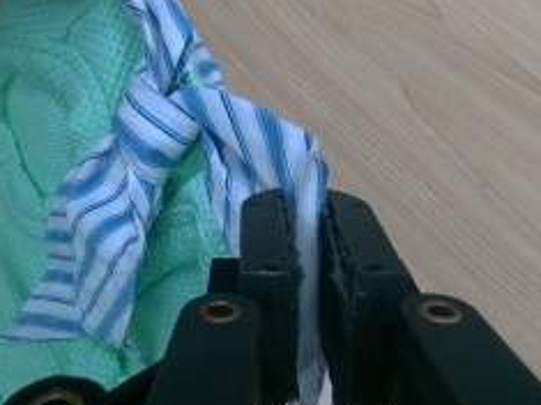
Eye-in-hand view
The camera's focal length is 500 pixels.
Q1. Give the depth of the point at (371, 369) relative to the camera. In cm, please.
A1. 7.9 cm

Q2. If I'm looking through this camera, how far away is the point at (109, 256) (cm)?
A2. 10.0 cm

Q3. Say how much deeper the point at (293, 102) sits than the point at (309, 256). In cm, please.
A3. 13.6 cm

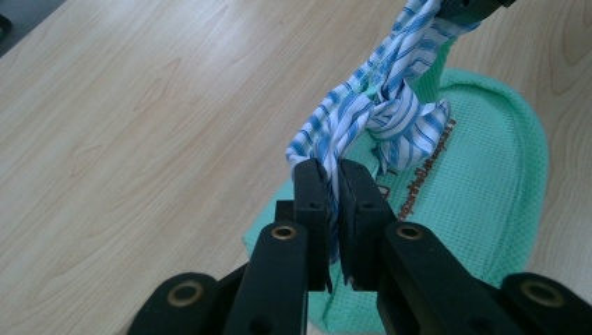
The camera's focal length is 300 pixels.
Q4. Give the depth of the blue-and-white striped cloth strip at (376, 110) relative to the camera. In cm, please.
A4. 9.9 cm

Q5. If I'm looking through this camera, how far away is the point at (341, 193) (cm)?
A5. 9.2 cm

